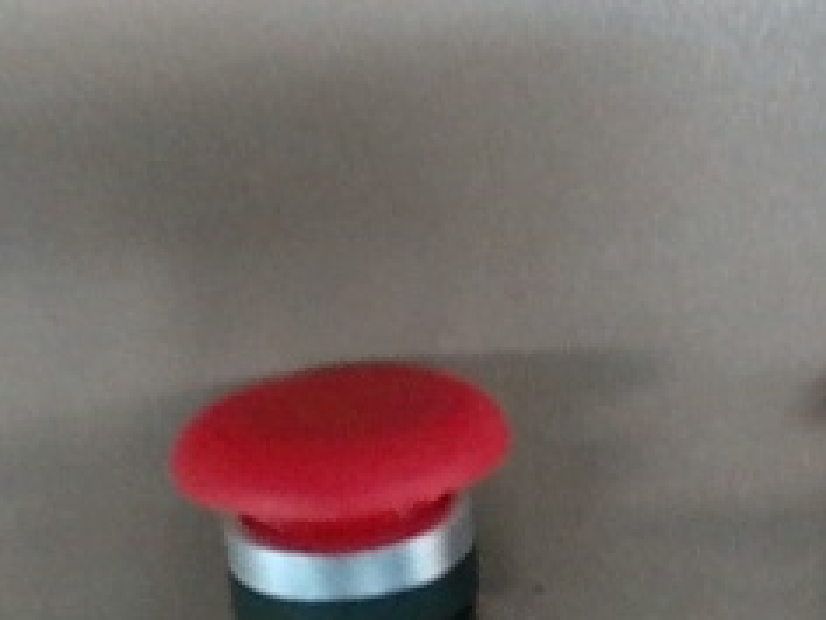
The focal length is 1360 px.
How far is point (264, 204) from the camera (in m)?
0.167
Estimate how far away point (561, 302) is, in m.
0.169
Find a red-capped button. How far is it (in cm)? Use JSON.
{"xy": [344, 457], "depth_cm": 14.8}
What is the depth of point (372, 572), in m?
0.148
